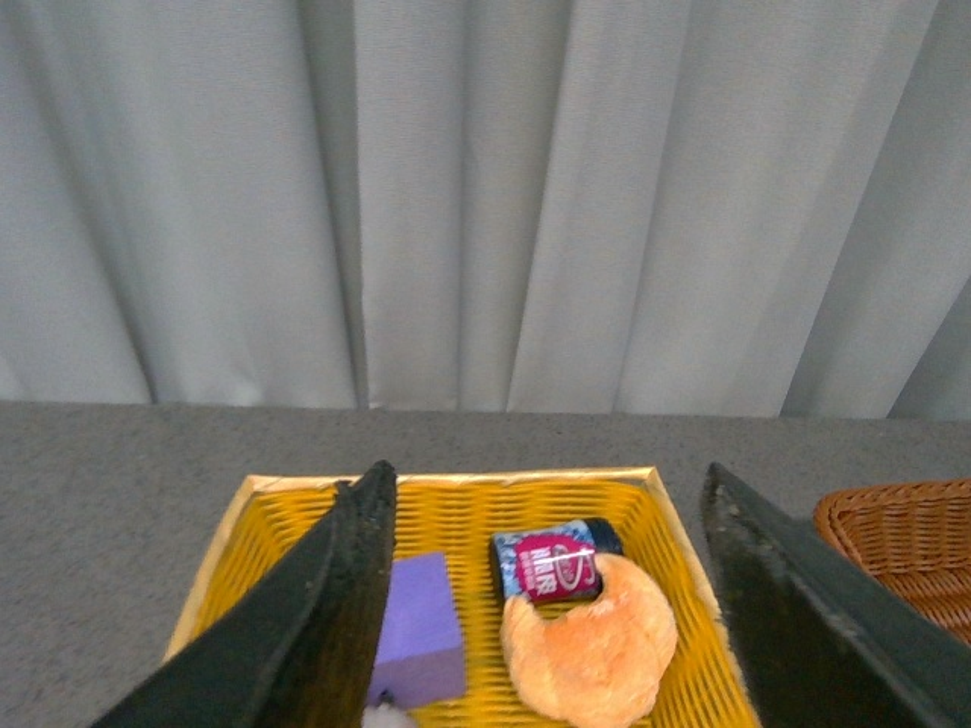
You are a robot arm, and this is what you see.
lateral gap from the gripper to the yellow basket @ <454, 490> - Left by 30mm
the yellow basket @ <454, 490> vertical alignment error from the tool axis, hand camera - Down by 199mm
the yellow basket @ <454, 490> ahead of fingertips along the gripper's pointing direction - 228mm
